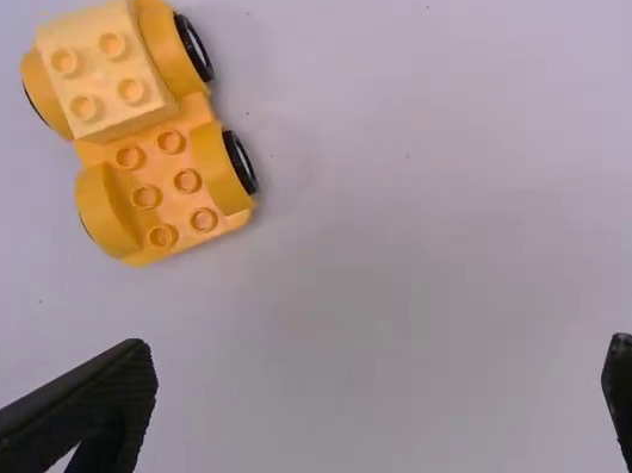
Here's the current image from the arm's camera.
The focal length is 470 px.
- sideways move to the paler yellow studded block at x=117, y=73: left by 8.5 cm
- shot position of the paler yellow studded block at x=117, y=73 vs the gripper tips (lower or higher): higher
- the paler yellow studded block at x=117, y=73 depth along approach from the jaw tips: 8.2 cm
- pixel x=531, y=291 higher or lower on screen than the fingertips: higher
